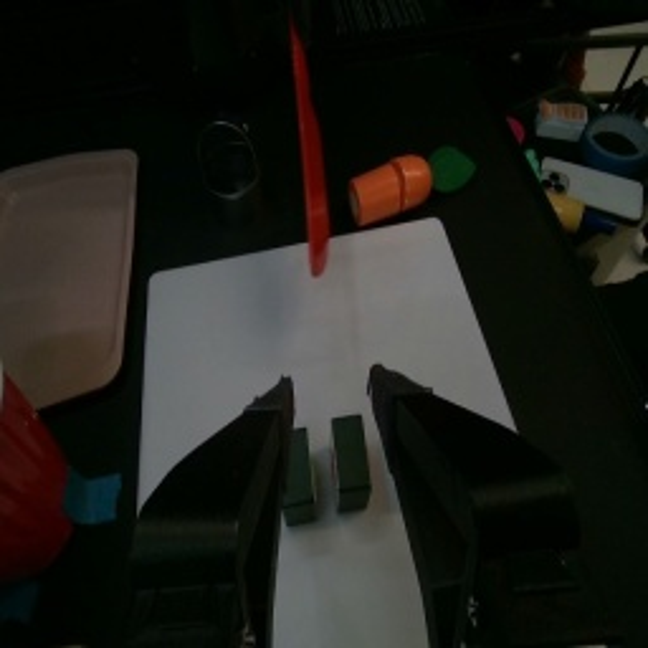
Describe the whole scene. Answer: A dark gripper reaches over a table in dim light, with two small rectangular blocks between its jaws. Around them are a shallow tray, a clear glass, a toy carrot and a long thin utensil-like object. A cluttered group of items, including a phone and a roll of tape, sits off to the right.
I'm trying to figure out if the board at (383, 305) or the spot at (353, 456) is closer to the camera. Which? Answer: spot at (353, 456)
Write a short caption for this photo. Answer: Gripper above two blocks on a dim tabletop
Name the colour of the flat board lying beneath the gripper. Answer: The board is white.
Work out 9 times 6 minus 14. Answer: It equals 40
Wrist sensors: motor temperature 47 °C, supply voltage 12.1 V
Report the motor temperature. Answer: The motor temperature is 47 °C.
